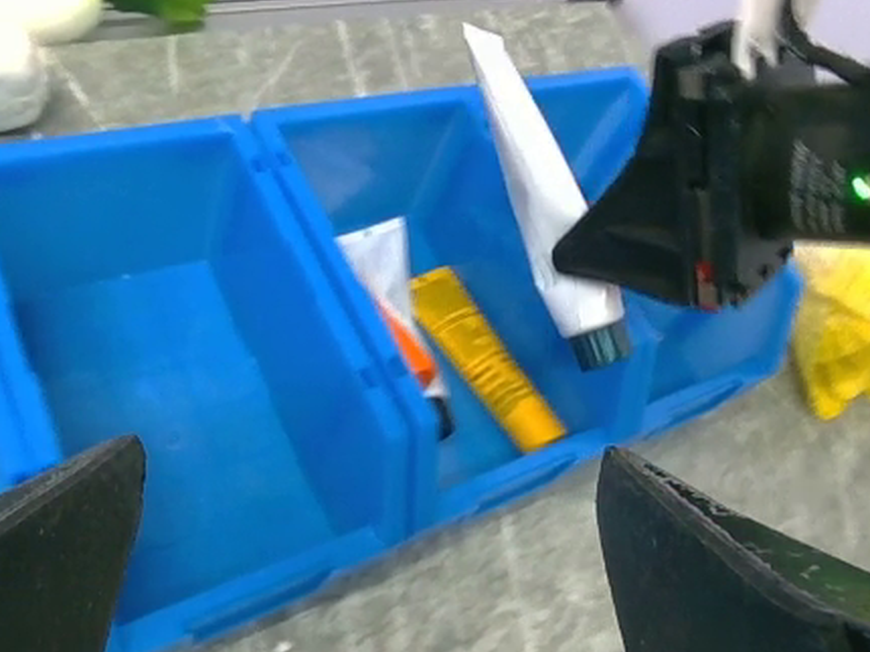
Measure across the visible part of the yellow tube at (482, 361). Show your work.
Real size ≈ 3.4 cm
Opposite edges: (461, 377), (504, 347)
Size in pixels = √((504 − 461)² + (377 − 347)²) = 52 px
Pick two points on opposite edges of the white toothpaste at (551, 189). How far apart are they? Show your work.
Real size ≈ 3.3 cm
Opposite edges: (512, 204), (576, 180)
Size in pixels = √((576 − 512)² + (204 − 180)²) = 68 px
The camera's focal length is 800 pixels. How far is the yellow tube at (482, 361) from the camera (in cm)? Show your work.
Distance from the camera = focal length × real size ÷ size in pixels = 800 × 3.4 ÷ 52 = 52.3 cm
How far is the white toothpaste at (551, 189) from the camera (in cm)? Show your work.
Distance from the camera = focal length × real size ÷ size in pixels = 800 × 3.3 ÷ 68 = 38.8 cm
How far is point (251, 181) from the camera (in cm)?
41.5
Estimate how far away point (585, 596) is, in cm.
47.4
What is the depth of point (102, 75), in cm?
56.3
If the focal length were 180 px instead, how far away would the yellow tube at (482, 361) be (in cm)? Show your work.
Distance from the camera = focal length × real size ÷ size in pixels = 180 × 3.4 ÷ 52 = 11.8 cm
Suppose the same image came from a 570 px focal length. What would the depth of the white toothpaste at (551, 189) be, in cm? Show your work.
Distance from the camera = focal length × real size ÷ size in pixels = 570 × 3.3 ÷ 68 = 27.7 cm
